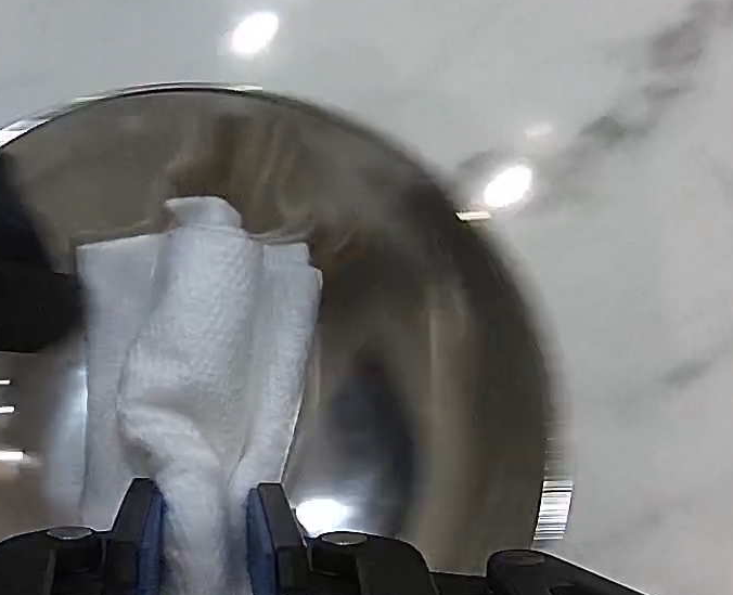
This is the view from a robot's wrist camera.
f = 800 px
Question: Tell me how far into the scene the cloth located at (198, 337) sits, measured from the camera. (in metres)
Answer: 0.14 m

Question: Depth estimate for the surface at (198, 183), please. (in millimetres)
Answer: 150 mm

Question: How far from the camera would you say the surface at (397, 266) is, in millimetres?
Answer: 150 mm

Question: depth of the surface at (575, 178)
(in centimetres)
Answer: 23 cm

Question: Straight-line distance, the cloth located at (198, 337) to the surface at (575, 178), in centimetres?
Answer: 13 cm

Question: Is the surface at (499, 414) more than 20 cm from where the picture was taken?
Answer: nope

